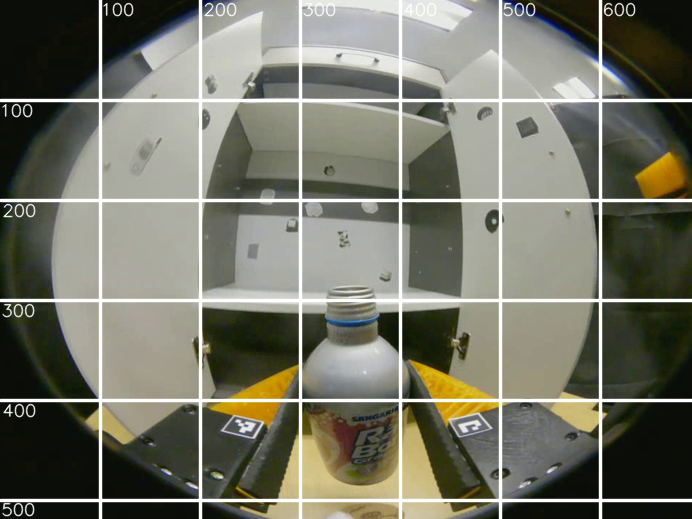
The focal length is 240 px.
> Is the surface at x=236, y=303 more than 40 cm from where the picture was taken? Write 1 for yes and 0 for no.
0
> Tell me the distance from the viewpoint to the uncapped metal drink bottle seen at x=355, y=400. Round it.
9 cm
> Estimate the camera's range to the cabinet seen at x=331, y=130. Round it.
48 cm
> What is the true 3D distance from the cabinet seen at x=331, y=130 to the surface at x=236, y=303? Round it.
48 cm
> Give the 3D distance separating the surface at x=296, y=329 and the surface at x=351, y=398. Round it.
51 cm
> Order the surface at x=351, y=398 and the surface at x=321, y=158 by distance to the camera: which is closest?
The surface at x=351, y=398
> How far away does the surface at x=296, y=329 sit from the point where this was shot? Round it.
57 cm
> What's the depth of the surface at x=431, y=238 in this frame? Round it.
53 cm
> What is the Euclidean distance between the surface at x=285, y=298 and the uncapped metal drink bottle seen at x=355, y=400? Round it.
30 cm
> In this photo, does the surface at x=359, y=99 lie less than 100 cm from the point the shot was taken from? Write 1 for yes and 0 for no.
1
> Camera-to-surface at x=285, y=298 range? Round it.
37 cm
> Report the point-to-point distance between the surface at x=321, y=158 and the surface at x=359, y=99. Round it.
24 cm
